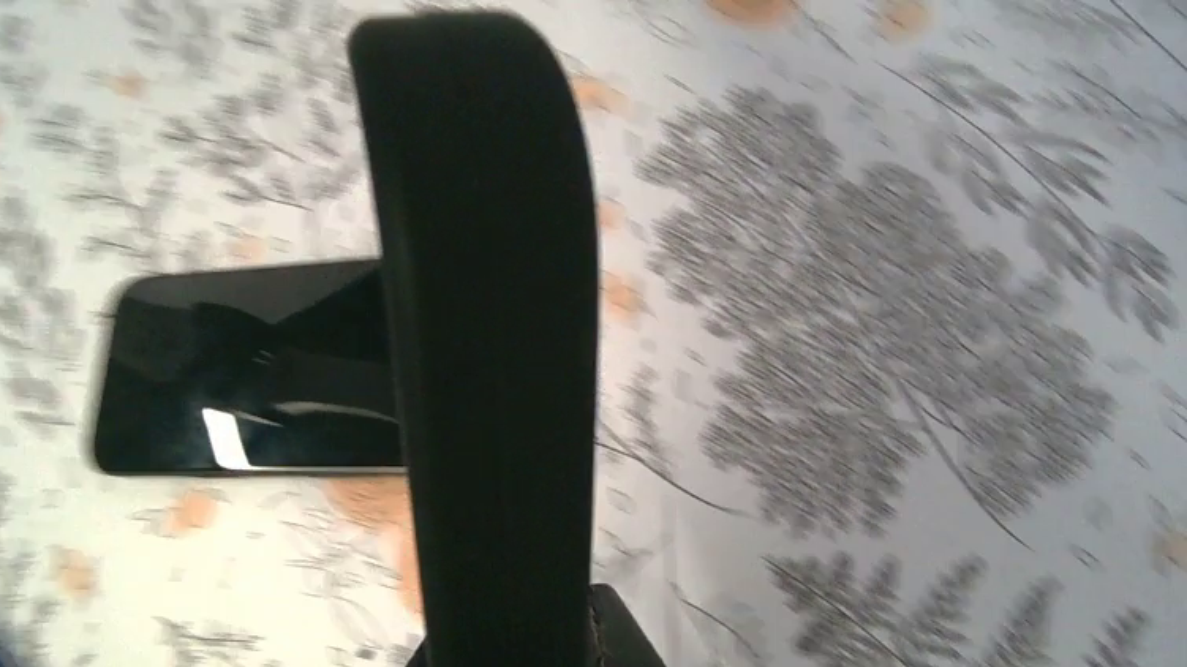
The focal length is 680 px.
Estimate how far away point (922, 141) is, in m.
0.208
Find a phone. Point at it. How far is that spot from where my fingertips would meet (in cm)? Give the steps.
Where the fingertips would meet: pixel (533, 627), depth ≈ 9.5 cm
Phone: pixel (248, 386), depth ≈ 22.4 cm
Forward = object depth - fingertip depth = 22.4 - 9.5 = 12.9 cm
Right of the fingertips ≈ -9.2 cm
Down from the fingertips ≈ -3.4 cm
Distance = √(forward² + right² + down²) = √(12.9² + (-9.2)² + (-3.4)²) = 16.2 cm
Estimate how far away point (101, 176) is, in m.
0.264
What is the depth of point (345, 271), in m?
0.228
